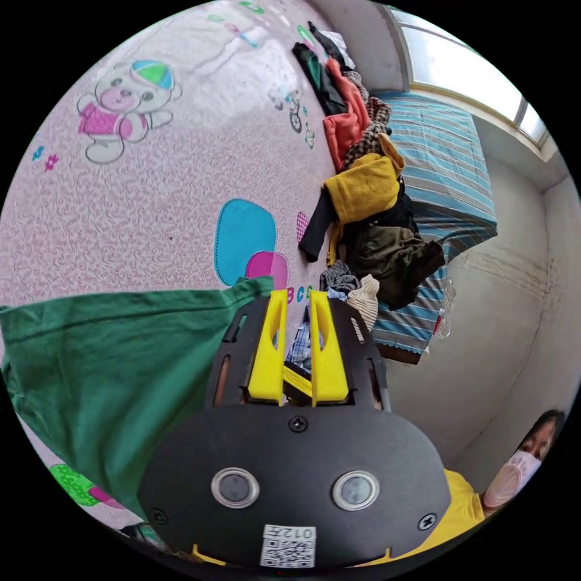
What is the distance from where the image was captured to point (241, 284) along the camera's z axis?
0.219m

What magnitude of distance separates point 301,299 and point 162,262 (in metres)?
0.323

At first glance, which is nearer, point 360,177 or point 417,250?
point 360,177

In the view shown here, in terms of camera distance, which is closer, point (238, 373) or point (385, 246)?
point (238, 373)

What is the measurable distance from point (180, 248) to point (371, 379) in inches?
7.10

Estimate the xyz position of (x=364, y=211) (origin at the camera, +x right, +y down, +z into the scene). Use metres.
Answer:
(0.202, -0.238, 0.427)

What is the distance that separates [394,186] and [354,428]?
0.586 metres

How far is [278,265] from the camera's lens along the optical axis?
29.5 centimetres

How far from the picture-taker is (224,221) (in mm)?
177

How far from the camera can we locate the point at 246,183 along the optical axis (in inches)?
7.35

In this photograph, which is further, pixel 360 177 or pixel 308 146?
pixel 360 177

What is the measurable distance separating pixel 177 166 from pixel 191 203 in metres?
0.040

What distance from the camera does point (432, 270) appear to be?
597mm

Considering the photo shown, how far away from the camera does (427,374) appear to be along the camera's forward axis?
1261mm

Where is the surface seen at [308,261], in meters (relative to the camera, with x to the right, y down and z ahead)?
(0.036, -0.079, 0.397)

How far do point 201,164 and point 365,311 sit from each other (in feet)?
1.872

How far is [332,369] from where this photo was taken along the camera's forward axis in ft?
0.231

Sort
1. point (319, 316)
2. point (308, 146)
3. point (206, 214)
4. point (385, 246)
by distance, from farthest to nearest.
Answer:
point (385, 246), point (308, 146), point (206, 214), point (319, 316)

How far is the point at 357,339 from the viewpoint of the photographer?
8.4 centimetres

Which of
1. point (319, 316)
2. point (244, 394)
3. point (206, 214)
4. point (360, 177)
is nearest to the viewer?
point (244, 394)

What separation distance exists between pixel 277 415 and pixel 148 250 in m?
0.154

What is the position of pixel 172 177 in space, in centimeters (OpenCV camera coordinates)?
(-10.8, -10.6, 10.7)

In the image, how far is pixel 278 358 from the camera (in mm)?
76
